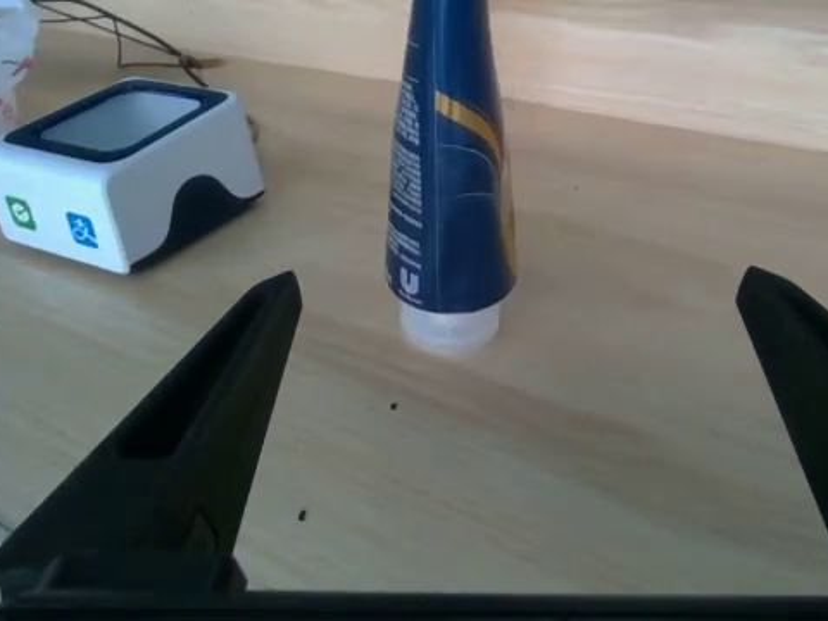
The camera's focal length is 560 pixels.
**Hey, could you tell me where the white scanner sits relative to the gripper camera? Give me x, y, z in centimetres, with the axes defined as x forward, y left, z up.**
(27.4, 18.1, 7.0)

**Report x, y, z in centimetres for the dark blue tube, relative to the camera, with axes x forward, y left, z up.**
(19.9, 1.2, 5.1)

